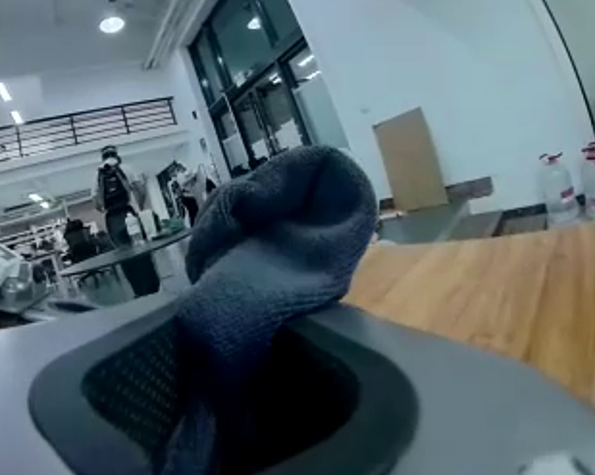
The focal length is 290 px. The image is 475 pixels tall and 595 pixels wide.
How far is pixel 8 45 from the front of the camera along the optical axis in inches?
134.71

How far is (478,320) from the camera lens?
626 mm

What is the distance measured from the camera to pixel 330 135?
13.611ft

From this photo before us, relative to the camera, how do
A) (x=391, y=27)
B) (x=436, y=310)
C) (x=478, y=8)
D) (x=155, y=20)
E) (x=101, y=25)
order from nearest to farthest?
(x=436, y=310) → (x=478, y=8) → (x=391, y=27) → (x=101, y=25) → (x=155, y=20)

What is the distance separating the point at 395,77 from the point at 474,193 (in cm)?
144.8

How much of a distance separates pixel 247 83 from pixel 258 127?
0.882 meters

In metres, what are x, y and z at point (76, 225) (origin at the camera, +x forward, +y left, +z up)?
(4.666, 4.213, -0.016)

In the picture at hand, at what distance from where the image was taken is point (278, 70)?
13.831 ft

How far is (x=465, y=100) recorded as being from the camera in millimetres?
2474

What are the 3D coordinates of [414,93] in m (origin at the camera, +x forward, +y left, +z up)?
(2.773, -1.302, 1.432)

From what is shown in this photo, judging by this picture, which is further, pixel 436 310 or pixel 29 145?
pixel 29 145

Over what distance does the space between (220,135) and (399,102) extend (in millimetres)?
4492

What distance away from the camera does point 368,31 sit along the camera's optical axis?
8.993ft

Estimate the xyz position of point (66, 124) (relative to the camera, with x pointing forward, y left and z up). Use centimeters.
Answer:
(503.8, 538.7, 238.4)

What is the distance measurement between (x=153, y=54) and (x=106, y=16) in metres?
1.538

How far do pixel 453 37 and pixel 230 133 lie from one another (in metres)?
4.787

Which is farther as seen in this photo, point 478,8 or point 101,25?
point 101,25

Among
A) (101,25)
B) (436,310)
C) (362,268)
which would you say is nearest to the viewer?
(436,310)

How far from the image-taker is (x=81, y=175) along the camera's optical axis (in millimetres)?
5666

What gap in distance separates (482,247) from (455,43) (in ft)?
7.994

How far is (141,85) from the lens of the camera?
19.728ft

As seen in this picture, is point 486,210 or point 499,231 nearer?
point 499,231

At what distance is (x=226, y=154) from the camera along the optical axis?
6.291 meters
